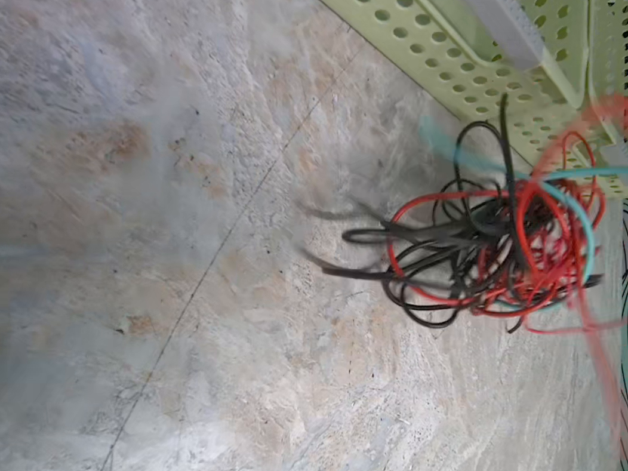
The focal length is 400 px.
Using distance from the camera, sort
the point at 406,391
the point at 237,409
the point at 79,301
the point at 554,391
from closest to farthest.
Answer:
the point at 79,301, the point at 237,409, the point at 406,391, the point at 554,391

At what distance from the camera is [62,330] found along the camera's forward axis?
145 millimetres

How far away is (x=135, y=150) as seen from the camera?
0.549 ft

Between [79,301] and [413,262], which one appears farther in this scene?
[413,262]

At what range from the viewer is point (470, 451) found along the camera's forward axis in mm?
273

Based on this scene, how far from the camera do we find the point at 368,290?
0.23 metres

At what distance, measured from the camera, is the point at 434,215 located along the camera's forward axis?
0.27 metres

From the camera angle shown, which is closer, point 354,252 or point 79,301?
point 79,301

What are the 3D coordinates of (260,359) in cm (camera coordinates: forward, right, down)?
(18.4, -2.3, 5.3)

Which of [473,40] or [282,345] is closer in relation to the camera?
[282,345]

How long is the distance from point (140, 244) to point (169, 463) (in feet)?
0.26

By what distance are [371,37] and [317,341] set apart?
163 mm

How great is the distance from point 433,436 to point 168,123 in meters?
0.23

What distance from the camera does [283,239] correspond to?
0.653 feet

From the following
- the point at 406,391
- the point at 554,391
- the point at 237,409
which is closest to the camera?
the point at 237,409

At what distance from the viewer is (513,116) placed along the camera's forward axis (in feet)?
1.00

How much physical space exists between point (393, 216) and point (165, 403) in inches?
6.08

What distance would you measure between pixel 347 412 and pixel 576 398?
1.182 ft

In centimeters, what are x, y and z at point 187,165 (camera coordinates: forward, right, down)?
(17.7, -4.9, -2.4)

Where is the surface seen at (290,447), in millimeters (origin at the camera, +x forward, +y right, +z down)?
(186, -11, 95)

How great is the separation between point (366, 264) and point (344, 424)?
83 mm

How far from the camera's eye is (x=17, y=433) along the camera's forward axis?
0.13 meters

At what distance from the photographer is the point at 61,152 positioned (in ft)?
0.51
